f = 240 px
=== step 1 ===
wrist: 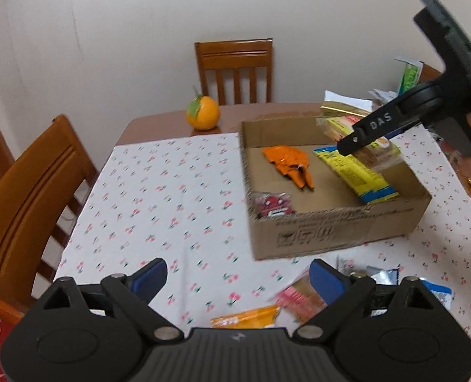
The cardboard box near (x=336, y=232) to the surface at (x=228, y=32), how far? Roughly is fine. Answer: approx. 117 cm
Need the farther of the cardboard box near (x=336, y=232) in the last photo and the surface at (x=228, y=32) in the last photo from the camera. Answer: the surface at (x=228, y=32) in the last photo
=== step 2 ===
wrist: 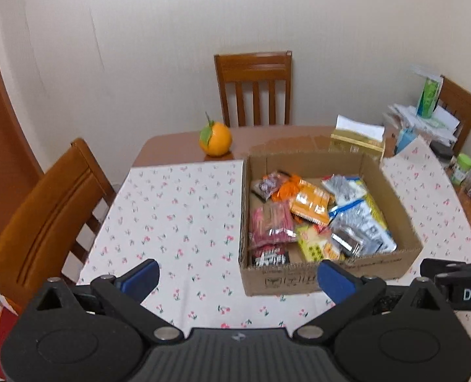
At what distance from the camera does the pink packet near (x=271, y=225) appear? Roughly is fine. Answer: approx. 34 cm
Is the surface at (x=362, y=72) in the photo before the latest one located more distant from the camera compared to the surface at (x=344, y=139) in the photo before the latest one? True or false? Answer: true
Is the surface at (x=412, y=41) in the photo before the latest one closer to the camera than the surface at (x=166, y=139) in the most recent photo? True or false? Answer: false
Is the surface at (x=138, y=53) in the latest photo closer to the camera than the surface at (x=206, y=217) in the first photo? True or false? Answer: false
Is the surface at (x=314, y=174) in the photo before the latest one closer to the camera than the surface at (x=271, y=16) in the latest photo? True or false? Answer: true
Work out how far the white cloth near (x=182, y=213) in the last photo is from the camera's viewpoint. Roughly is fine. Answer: approx. 45 cm
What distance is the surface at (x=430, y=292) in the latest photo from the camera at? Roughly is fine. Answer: approx. 7 cm
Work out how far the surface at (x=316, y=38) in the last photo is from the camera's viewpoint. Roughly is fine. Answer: approx. 103 cm
